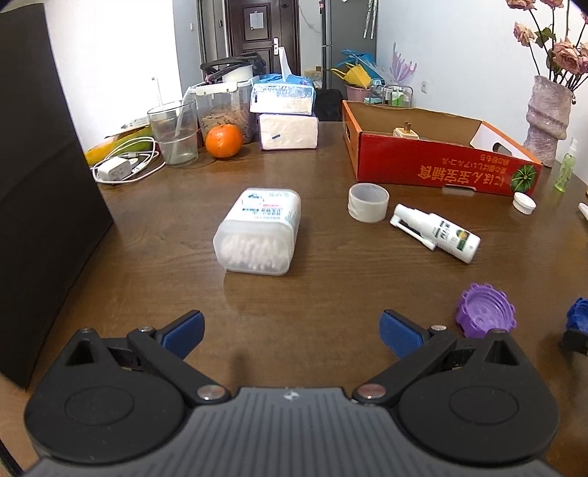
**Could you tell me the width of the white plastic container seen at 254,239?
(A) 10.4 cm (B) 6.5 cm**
B

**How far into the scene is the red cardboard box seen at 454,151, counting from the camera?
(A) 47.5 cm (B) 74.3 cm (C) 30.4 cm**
C

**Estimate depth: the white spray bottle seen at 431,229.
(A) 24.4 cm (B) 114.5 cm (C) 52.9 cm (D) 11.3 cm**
A

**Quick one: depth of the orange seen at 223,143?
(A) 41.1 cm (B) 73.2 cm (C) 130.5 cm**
A

